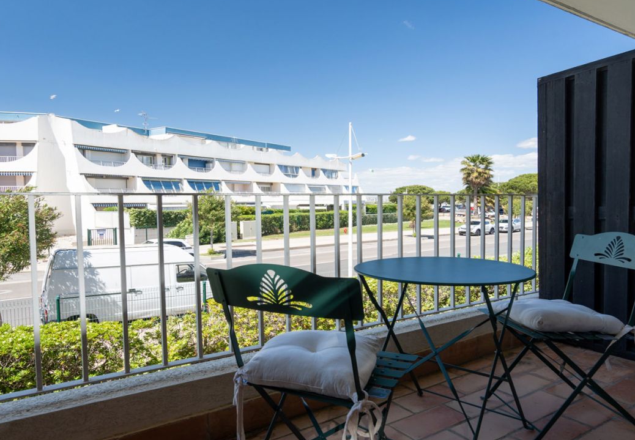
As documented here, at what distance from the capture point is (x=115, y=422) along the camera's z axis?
1.61 m

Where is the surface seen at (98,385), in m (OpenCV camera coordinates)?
(-0.90, 0.68, 1.67)

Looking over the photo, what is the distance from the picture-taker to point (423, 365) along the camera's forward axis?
256 centimetres

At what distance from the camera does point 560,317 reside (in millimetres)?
1917

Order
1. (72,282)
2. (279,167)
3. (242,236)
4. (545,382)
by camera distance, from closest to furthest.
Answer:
(545,382) < (242,236) < (72,282) < (279,167)

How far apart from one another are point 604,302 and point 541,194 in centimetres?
87

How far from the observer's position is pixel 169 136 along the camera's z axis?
2275 inches

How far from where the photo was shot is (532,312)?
1982mm

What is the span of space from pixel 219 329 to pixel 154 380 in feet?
4.98

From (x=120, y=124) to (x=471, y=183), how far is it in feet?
172

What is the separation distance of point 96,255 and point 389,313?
2665mm

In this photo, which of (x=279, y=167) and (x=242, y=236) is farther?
(x=279, y=167)

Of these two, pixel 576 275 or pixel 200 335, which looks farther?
pixel 576 275

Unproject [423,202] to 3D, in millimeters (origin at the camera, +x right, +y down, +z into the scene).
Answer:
(722, -122, 2852)

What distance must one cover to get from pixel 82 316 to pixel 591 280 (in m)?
3.15

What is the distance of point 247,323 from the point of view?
11.4 feet

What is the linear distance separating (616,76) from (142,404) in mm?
3327

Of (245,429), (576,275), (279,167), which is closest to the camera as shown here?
(245,429)

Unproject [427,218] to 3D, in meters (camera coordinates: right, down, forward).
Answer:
(0.84, -0.01, 3.16)

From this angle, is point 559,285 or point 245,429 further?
point 559,285

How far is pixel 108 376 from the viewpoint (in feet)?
5.72

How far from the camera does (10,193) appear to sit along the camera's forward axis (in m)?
1.44

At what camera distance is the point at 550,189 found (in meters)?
3.16
